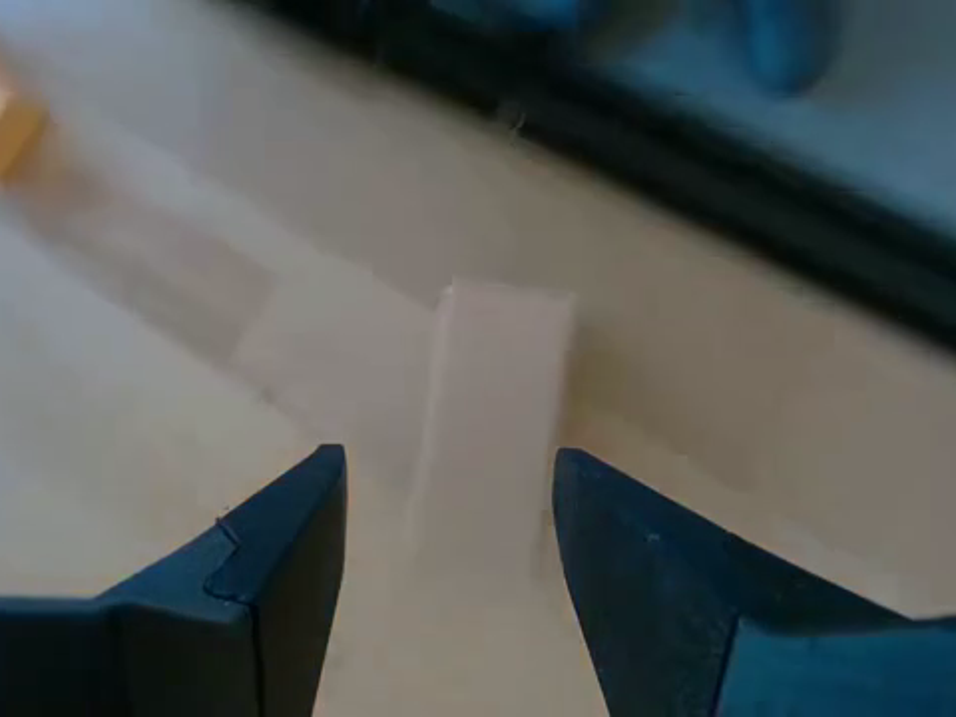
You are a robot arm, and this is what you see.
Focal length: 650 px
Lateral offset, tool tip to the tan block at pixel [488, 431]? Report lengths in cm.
1.3 cm to the right.
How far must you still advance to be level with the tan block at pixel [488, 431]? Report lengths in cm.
~4.9 cm.
